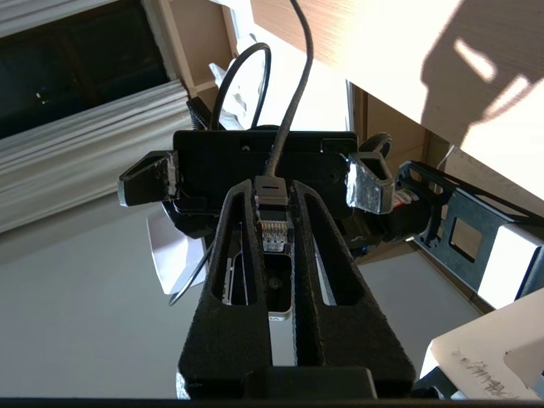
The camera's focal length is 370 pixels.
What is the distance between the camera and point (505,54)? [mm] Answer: 407 mm
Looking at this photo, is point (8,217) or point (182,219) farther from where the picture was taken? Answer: Point (8,217)
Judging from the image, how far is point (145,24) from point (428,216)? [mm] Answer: 2296 mm
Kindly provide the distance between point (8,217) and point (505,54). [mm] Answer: 2850 mm
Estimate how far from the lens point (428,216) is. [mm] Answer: 648 mm
